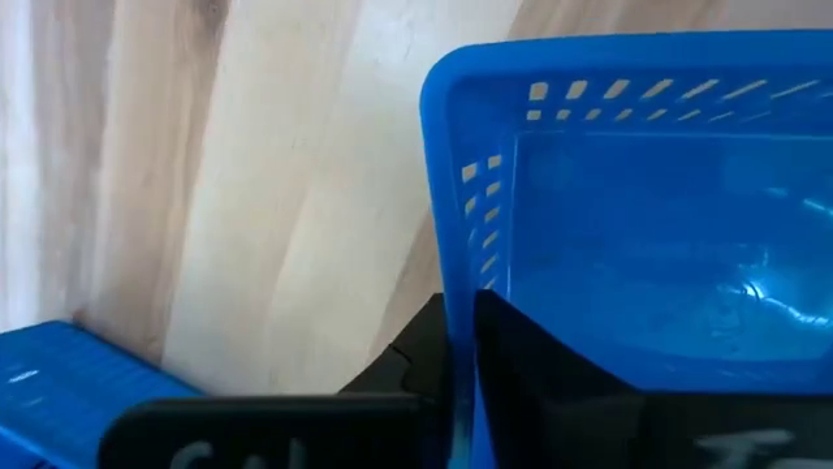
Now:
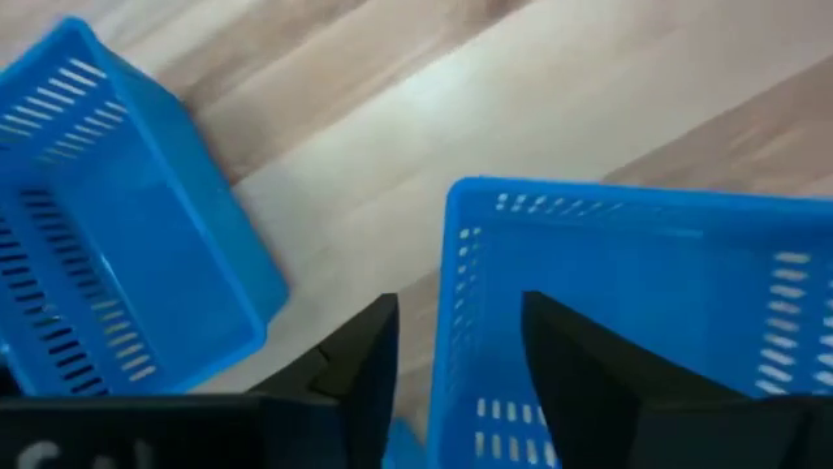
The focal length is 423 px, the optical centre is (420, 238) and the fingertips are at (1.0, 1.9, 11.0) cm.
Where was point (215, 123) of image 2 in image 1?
[105, 318]
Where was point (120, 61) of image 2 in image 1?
out of view
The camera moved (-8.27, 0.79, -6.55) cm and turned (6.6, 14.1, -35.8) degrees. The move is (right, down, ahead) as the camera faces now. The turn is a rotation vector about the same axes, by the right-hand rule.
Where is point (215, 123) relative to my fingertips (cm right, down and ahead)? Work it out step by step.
In image 1: (105, 318)
Lens distortion: small
Corrected for the turn = (105, 318) rotated by (-6.6, -14.1, 35.8) degrees = (-92, 101)
Parallax in x = -92 - 215 = -307 px
Pixels from centre = -92 - 420 = -512 px
Depth = (focal length * move right - pixels from centre * move ahead) / parallax = (423 * (-8.27) - (-512) * (-6.55)) / (-307) = (-3498.21 - 3353.6) / (-307) = -6851.81 / (-307) = 22.3 cm
Right of the camera = (x - centre x) * depth / focal length = (215 - 420) * 22.3 / 423 = -10.8 cm
Down from the camera = (y - centre y) * depth / focal length = (123 - 238) * 22.3 / 423 = -6.1 cm
From the fingertips = (right, down, depth) - fingertips = (-10.8, -6.1, 22.3) - (1.0, 1.9, 11.0) = (-11.8, -8.0, 11.3) cm
Would closing now pinch that exact spot? no
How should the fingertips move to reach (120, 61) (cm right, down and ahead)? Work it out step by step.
In image 1: out of view, so can't triangulate
Depth ~ 18.5 cm
Right of the camera ~ -13.3 cm
Down from the camera ~ -7.8 cm
From the fingertips = (right, down, depth) - fingertips = (-13.3, -7.8, 18.5) - (1.0, 1.9, 11.0) = (-14.3, -9.7, 7.5) cm
Would closing now pinch that exact spot? no
